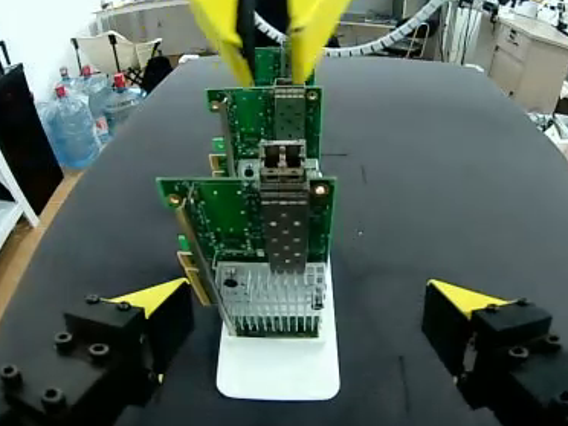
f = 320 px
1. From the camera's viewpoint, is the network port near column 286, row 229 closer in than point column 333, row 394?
Yes.
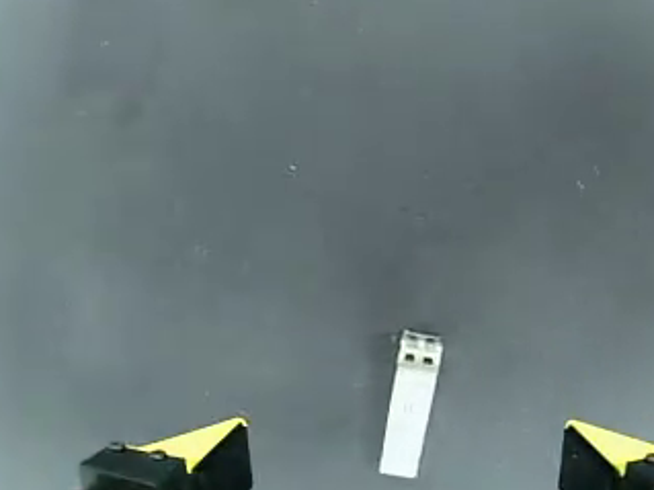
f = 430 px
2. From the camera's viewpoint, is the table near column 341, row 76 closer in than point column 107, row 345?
Yes.
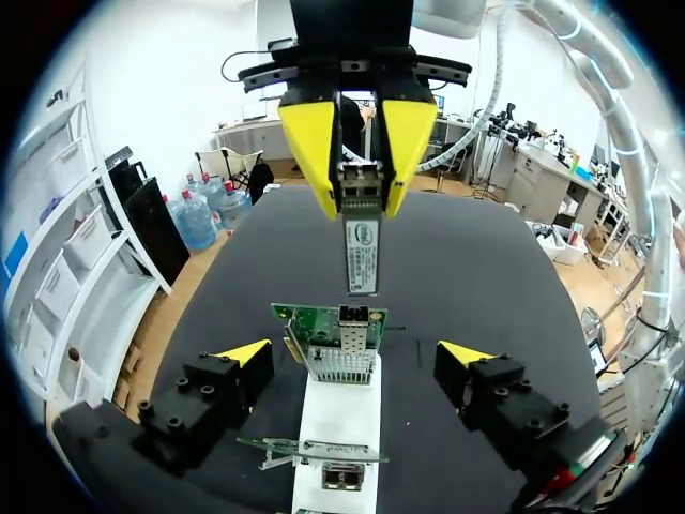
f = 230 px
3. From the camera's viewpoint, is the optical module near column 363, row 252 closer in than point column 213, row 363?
No.
